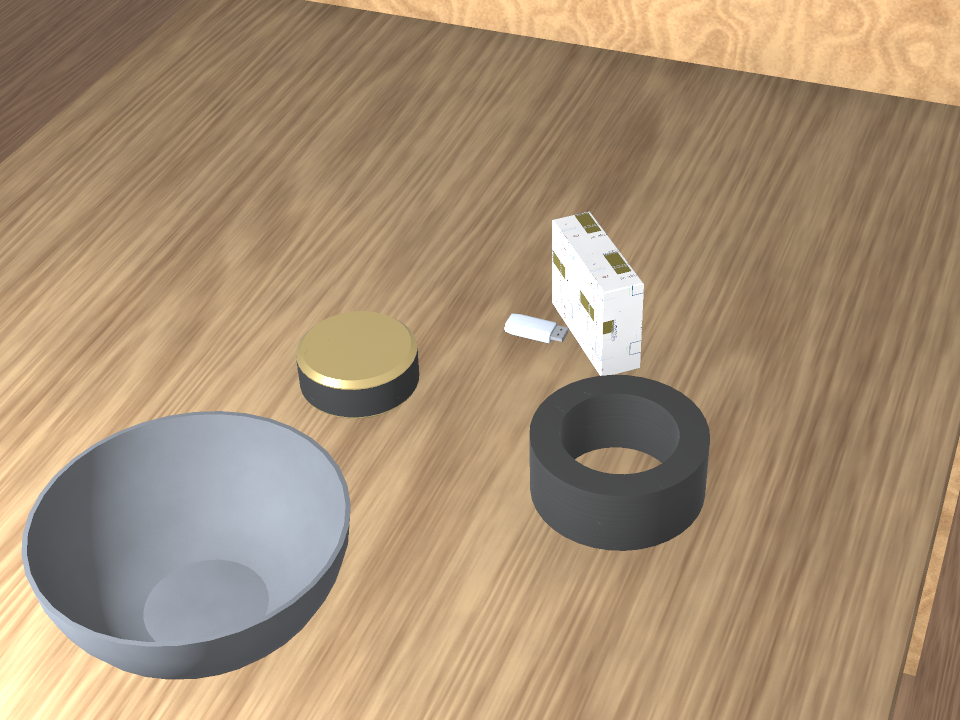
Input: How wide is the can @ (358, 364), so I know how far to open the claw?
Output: around 8.3 cm
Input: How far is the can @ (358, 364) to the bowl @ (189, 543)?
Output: around 17.5 cm
